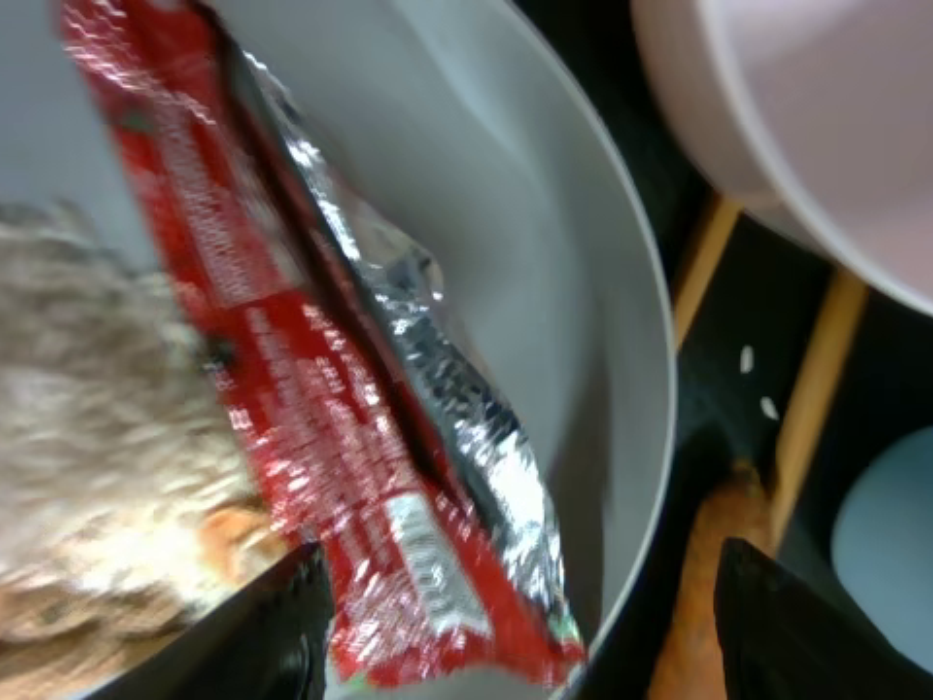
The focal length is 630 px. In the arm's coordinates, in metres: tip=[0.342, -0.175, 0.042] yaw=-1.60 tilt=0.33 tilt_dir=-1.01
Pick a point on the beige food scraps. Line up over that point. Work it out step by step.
Beige food scraps: at (22, 407)
Spot straight below the gripper: (495, 517)
Error right in the image: about -0.075 m
Error up in the image: about 0.022 m
Image right, in the arm's axes = (cos(yaw), sin(yaw)) = (cos(-1.60), sin(-1.60)) = (-0.029, -1.000)
Image up, in the arm's axes = (-sin(yaw), cos(yaw)) = (1.000, -0.029)
Move = error right * image right + error up * image up = -0.075 * (-0.029, -1.000) + 0.022 * (1.000, -0.029) = (0.024, 0.074) m
Goal = tip + move = (0.342, -0.175) + (0.024, 0.074) = (0.366, -0.101) m
Length of the move = sqrt(0.024^2 + 0.074^2) = 0.078 m
Already lined up (within 0.02 m)? 0.078 >= 0.02, so no
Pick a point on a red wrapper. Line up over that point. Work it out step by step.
Red wrapper: at (294, 389)
Spot straight below the gripper: (495, 517)
Error right in the image: about -0.033 m
Error up in the image: about 0.024 m
Image right, in the arm's axes = (cos(yaw), sin(yaw)) = (cos(-1.60), sin(-1.60)) = (-0.029, -1.000)
Image up, in the arm's axes = (-sin(yaw), cos(yaw)) = (1.000, -0.029)
Move = error right * image right + error up * image up = -0.033 * (-0.029, -1.000) + 0.024 * (1.000, -0.029) = (0.025, 0.032) m
Goal = tip + move = (0.342, -0.175) + (0.025, 0.032) = (0.367, -0.143) m
Length of the move = sqrt(0.025^2 + 0.032^2) = 0.041 m
Already lined up (within 0.02 m)? 0.041 >= 0.02, so no
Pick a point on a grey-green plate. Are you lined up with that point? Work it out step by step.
Grey-green plate: at (628, 389)
Spot straight below the gripper: (495, 517)
Error right in the image: about 0.031 m
Error up in the image: about 0.016 m
Image right, in the arm's axes = (cos(yaw), sin(yaw)) = (cos(-1.60), sin(-1.60)) = (-0.029, -1.000)
Image up, in the arm's axes = (-sin(yaw), cos(yaw)) = (1.000, -0.029)
Move = error right * image right + error up * image up = 0.031 * (-0.029, -1.000) + 0.016 * (1.000, -0.029) = (0.015, -0.031) m
Goal = tip + move = (0.342, -0.175) + (0.015, -0.031) = (0.357, -0.206) m
Length of the move = sqrt(0.015^2 + (-0.031)^2) = 0.034 m
Lined up (within 0.02 m)? 0.034 >= 0.02, so no
